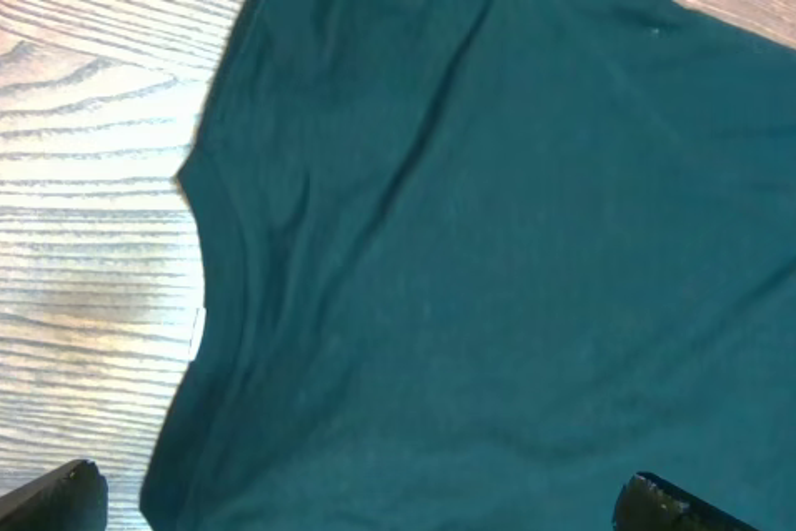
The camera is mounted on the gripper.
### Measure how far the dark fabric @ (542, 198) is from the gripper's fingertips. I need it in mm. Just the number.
264

